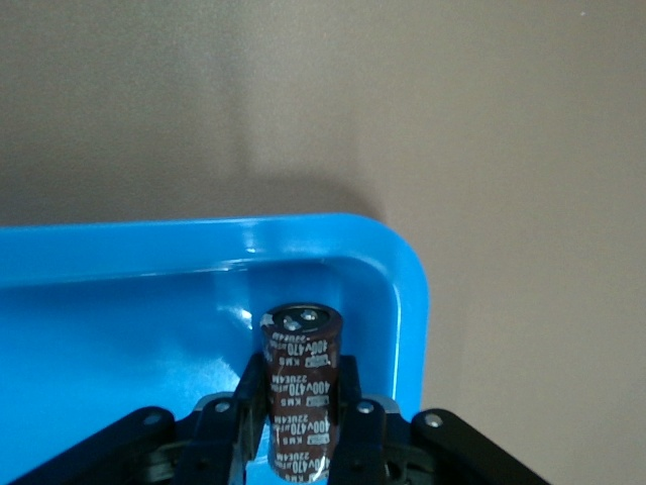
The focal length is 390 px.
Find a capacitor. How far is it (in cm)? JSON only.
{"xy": [301, 389], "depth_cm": 13.2}
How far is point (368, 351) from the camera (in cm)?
15.1
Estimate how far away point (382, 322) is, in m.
0.142
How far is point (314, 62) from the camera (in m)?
0.136
